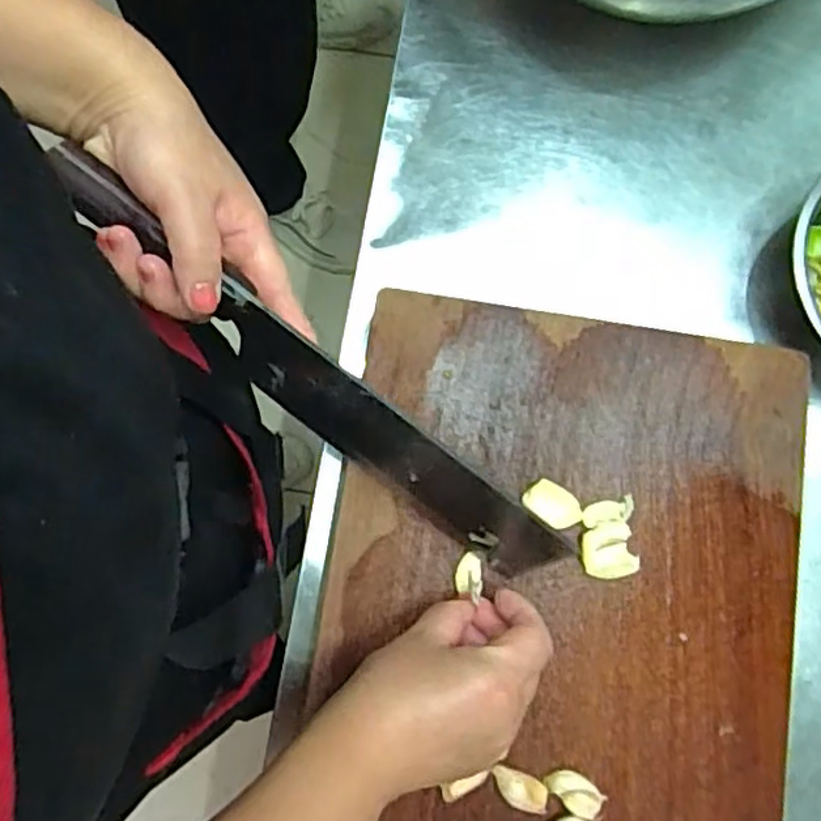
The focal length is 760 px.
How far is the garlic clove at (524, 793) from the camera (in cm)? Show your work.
Edge pixels: (493, 780), (548, 800)
Actual size ≈ 3.3 cm
Size in pixels = sqrt((548 - 493)^2 + (800 - 780)^2) = 59 px
Distance = focal length * actual size / size in pixels = 760 * 3.3 / 59 = 42.5 cm
